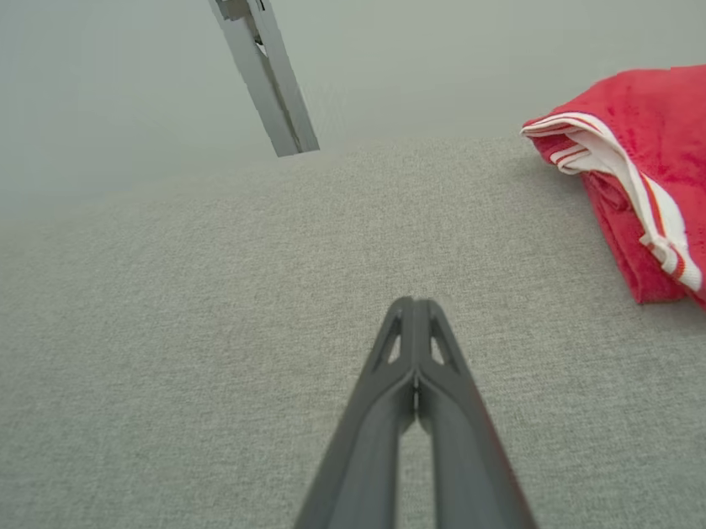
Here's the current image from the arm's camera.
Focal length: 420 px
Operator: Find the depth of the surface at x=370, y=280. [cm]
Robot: 23.2 centimeters
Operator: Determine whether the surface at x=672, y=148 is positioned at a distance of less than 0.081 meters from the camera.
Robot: no
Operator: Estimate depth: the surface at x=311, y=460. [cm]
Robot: 16.9 centimeters
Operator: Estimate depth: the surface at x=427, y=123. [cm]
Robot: 68.2 centimeters
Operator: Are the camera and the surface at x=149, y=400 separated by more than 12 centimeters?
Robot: yes
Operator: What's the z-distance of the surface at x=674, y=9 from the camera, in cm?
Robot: 54.5 centimeters
